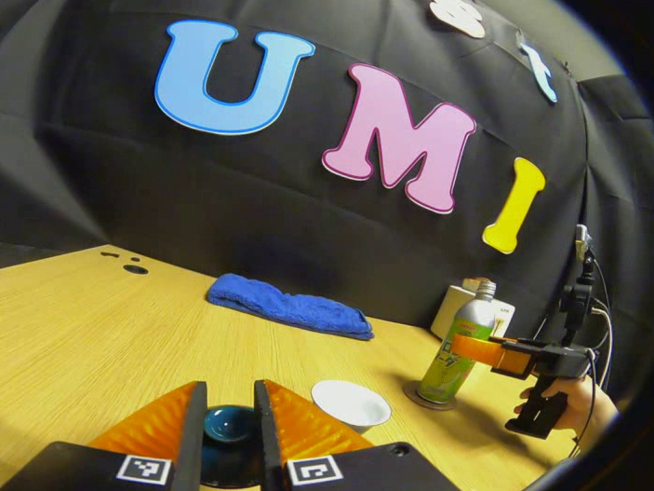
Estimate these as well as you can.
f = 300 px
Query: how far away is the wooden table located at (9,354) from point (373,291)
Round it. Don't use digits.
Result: Seventy-seven centimetres.
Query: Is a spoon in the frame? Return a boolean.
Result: False
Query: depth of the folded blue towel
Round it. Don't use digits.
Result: Sixty-one centimetres.
